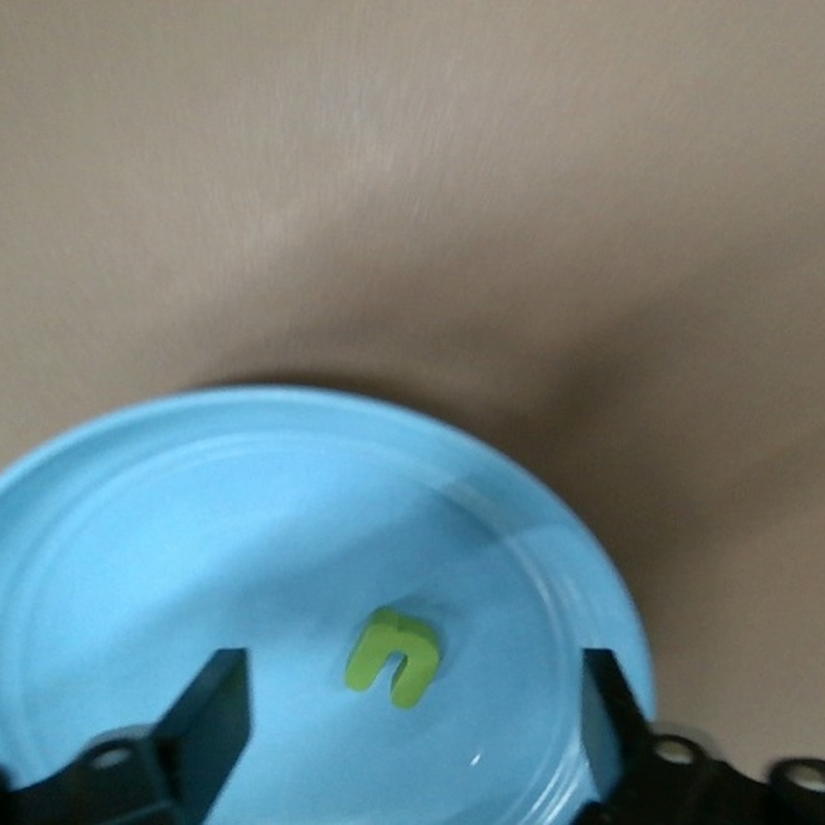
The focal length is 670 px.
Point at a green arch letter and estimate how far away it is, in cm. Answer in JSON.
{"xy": [389, 635], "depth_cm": 18.2}
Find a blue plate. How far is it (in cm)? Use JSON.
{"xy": [189, 525], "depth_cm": 17.7}
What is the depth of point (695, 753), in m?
0.107
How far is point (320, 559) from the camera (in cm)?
18.2
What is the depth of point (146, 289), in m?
0.168
